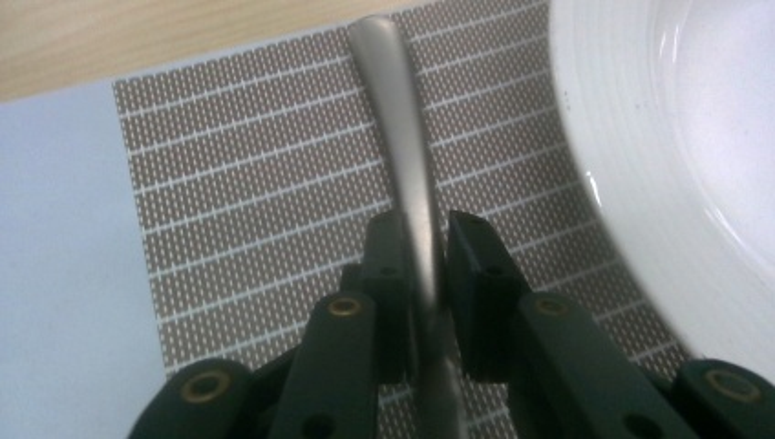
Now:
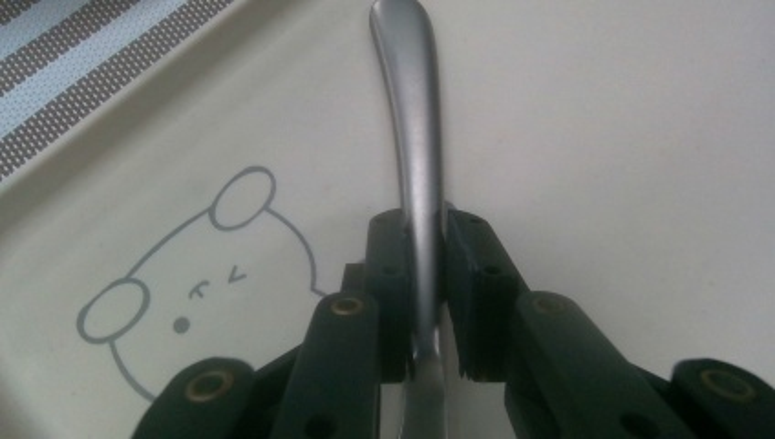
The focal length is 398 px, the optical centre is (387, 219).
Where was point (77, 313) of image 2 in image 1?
out of view
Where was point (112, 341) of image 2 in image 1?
out of view
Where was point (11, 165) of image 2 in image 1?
out of view
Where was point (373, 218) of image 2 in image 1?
moved
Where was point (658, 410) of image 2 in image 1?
on the gripper
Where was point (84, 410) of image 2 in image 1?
out of view
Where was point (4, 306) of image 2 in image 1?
out of view
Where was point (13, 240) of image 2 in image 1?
out of view
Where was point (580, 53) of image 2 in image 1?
out of view
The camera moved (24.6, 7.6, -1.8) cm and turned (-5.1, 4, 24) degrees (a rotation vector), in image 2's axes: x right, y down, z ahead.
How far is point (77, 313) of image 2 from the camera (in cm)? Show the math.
In image 1: out of view, so can't triangulate
Depth by eye ~ 11.1 cm
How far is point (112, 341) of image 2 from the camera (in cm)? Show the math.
In image 1: out of view, so can't triangulate
Depth by eye ~ 11.0 cm
